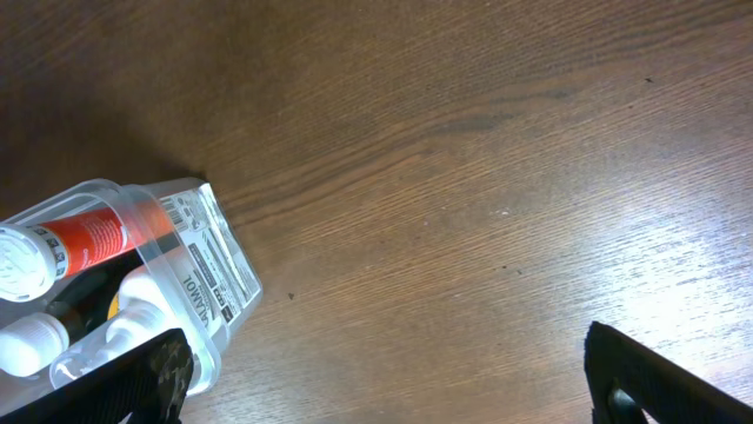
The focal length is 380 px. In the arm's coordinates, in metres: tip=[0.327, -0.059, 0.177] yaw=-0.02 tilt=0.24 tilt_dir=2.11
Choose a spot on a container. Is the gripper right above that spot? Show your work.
Container: pixel (168, 212)
Going straight down, the gripper lands at: (408, 202)
Error right in the picture ≈ -0.144 m
Error up in the picture ≈ 0.002 m
Picture right, in the arm's axes = (cos(yaw), sin(yaw)) = (cos(-0.02), sin(-0.02)) = (1.000, -0.020)
Picture up, in the arm's axes = (-sin(yaw), cos(yaw)) = (0.020, 1.000)
Move = error right × picture right + error up × picture up = -0.144 × (1.000, -0.020) + 0.002 × (0.020, 1.000) = (-0.144, 0.005) m
Target = tip + move = (0.327, -0.059) + (-0.144, 0.005) = (0.183, -0.054) m
Distance to move = √((-0.144)² + 0.005²) = 0.144 m
Lined up (within 0.02 m)? 0.144 ≥ 0.02, so no
